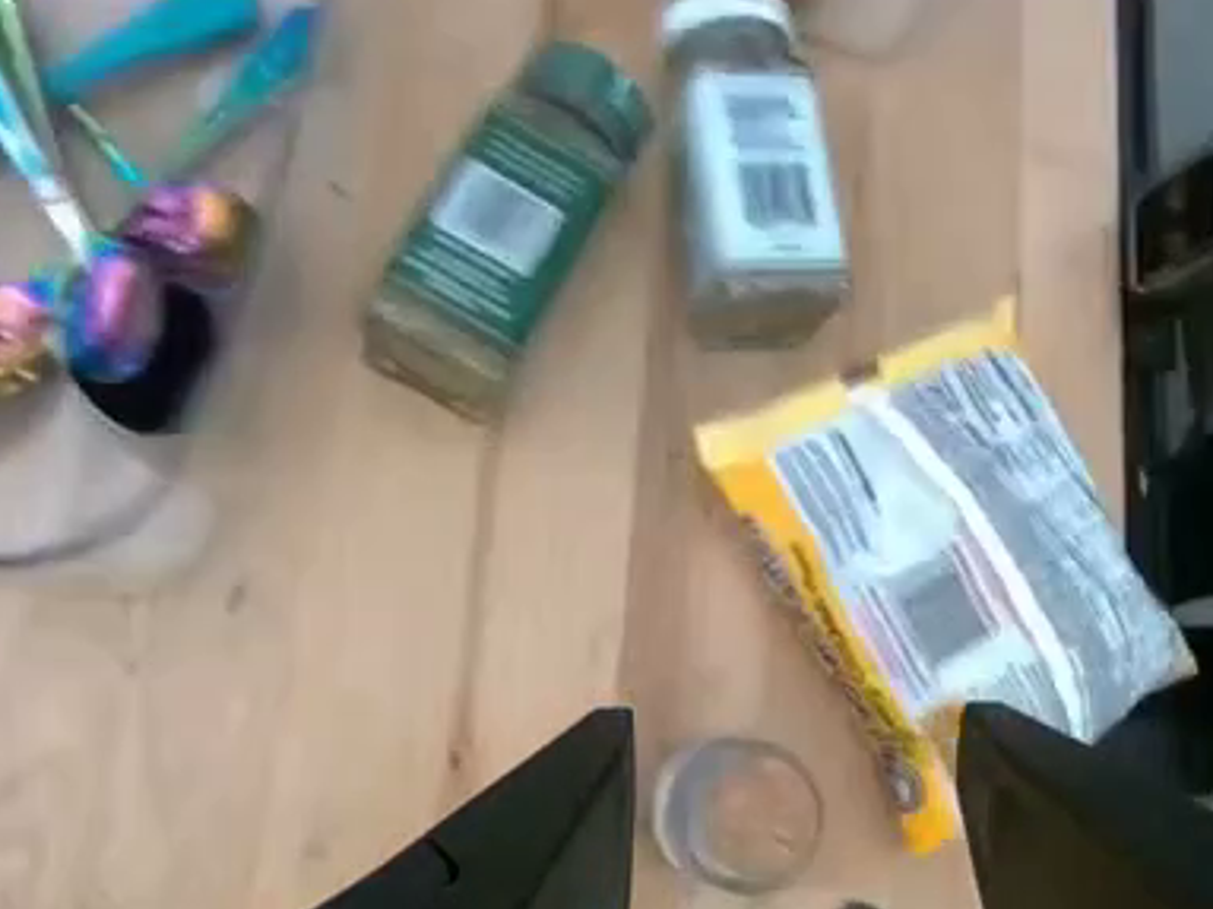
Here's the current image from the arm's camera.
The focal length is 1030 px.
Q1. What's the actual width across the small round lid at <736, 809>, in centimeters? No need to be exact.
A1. I'd say 4 centimeters.

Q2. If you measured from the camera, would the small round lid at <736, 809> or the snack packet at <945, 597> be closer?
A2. Looks like the small round lid.

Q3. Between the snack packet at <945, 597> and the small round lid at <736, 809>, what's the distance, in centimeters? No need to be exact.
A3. Somewhere around 9 centimeters.

